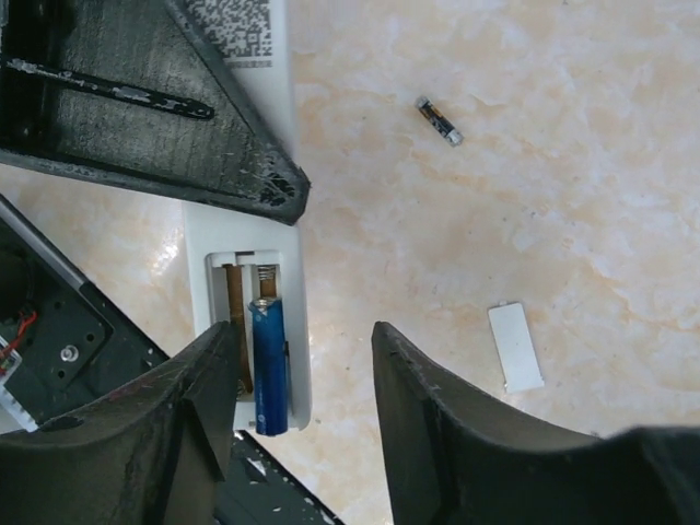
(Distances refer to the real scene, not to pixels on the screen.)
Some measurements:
Checking: how far is the spot at pixel [376, 166] from the spot at pixel [680, 326]?
Approx. 24 centimetres
Need depth of the spot at pixel [248, 167] from the camera.
Approx. 13 centimetres
Are the camera and the spot at pixel [462, 84] less than 50 centimetres apart? (yes/no)
Yes
Distance of the spot at pixel [680, 326] from camera < 73 centimetres? (yes/no)
Yes
Between the spot at pixel [325, 359] and the spot at pixel [301, 364], which is nearer the lens?
The spot at pixel [301, 364]
What's the z-distance of the spot at pixel [376, 166] from the camera?
Approx. 36 centimetres
I need the actual distance from the spot at pixel [462, 84] to the spot at pixel [67, 338], not the on-screen one.
Approx. 37 centimetres
what is distance between the spot at pixel [325, 359] and the spot at pixel [248, 167]
Approx. 25 centimetres
